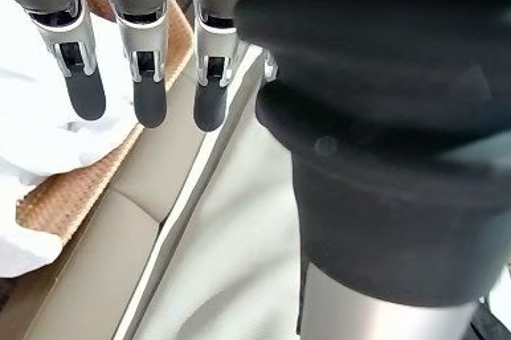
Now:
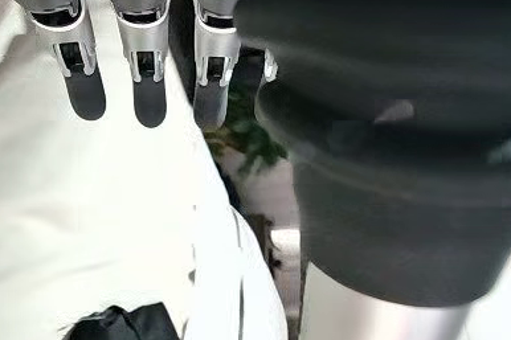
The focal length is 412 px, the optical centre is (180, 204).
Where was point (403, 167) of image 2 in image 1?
on the gripper
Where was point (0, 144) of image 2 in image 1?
hidden
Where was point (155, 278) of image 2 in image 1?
hidden
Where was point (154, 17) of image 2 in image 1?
on the gripper
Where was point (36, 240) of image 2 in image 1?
hidden
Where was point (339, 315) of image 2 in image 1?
on the gripper
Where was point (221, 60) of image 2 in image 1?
on the gripper
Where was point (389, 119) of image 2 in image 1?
on the gripper
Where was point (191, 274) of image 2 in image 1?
hidden
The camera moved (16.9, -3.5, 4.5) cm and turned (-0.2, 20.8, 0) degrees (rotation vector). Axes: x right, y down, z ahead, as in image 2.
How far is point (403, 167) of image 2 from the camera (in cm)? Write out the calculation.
Same point in image 1: it moves with the camera, so can't triangulate
Depth by eye ≈ 4.9 cm
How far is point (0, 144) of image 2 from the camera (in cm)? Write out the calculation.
Same point in image 1: hidden, so can't triangulate
Depth by eye ≈ 50.3 cm
